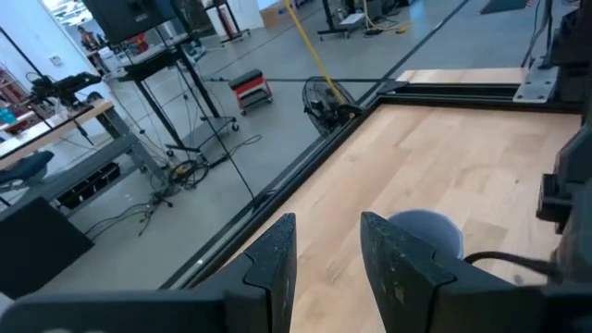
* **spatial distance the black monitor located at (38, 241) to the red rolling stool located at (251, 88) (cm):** 237.2
